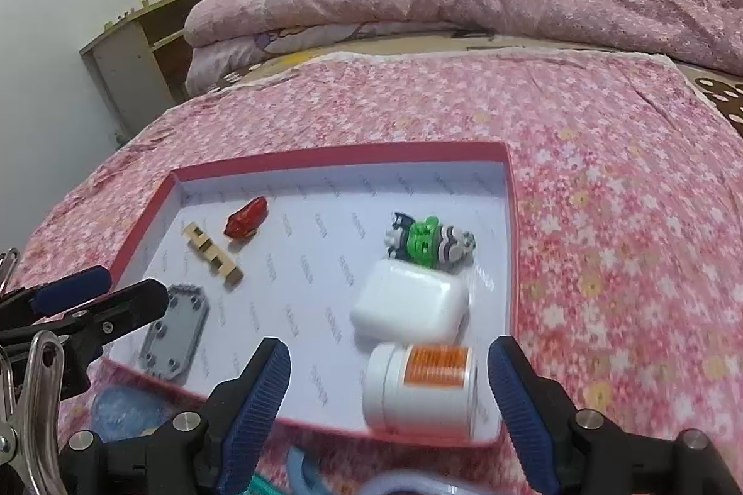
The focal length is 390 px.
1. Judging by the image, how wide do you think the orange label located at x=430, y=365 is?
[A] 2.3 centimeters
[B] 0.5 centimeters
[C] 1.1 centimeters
[A]
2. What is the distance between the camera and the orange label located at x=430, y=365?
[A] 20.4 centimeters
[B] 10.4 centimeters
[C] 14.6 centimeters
[C]
